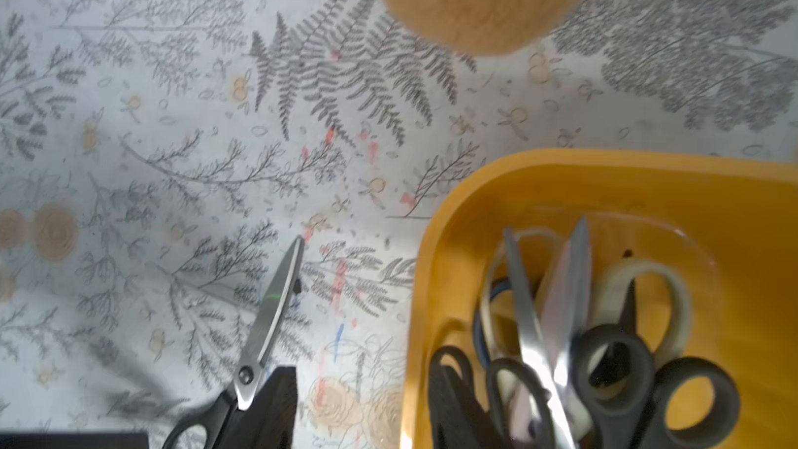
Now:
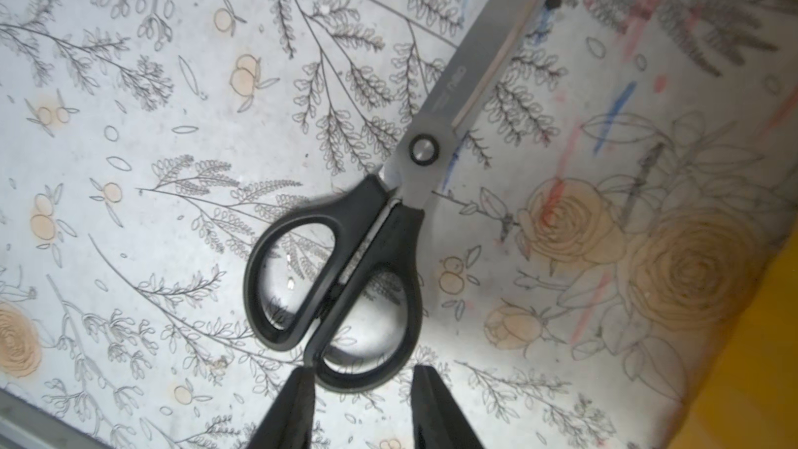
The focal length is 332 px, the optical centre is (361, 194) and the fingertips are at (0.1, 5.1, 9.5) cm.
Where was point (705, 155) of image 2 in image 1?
[385, 355]
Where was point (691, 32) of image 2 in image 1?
[360, 298]
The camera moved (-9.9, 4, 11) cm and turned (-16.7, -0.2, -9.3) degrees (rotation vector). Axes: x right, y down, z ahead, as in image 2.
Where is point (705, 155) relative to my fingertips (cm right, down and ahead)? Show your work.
In image 1: (385, 355)
Lens distortion: small
Corrected for the turn = (385, 355) rotated by (16.7, 0.2, 9.3) degrees = (367, 250)
Parallax in x = 367 − 705 = -338 px
Pixels from centre = 367 − 361 = 6 px
Depth = (focal length × move right − pixels from centre × move ahead) ÷ parallax = (332 × (-9.9) − 6 × 11) ÷ (-338) = (-3286.8 − 66) ÷ (-338) = -3352.8 ÷ (-338) = 9.9 cm
Right of the camera = (x − centre x) × depth ÷ focal length = (705 − 361) × 9.9 ÷ 332 = 10.3 cm
Down from the camera = (y − centre y) × depth ÷ focal length = (155 − 194) × 9.9 ÷ 332 = -1.2 cm
From the fingertips = (right, down, depth) − fingertips = (10.3, -1.2, 9.9) − (0.1, 5.1, 9.5) = (10.2, -6.3, 0.4) cm
If I closed now, would that point be between the fingertips? no
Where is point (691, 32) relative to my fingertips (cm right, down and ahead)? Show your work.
In image 1: (360, 298)
Lens distortion: small
Corrected for the turn = (360, 298) rotated by (16.7, 0.2, 9.3) degrees = (353, 197)
Parallax in x = 353 − 691 = -338 px
Pixels from centre = 353 − 361 = -8 px
Depth = (focal length × move right − pixels from centre × move ahead) ÷ parallax = (332 × (-9.9) − (-8) × 11) ÷ (-338) = (-3286.8 − (-88)) ÷ (-338) = -3198.8 ÷ (-338) = 9.5 cm
Right of the camera ≈ 9.4 cm
Down from the camera ≈ -4.3 cm
From the fingertips = (right, down, depth) − fingertips = (9.4, -4.3, 9.5) − (0.1, 5.1, 9.5) = (9.3, -9.4, 0.0) cm
If I closed now, would that point be between the fingertips? no
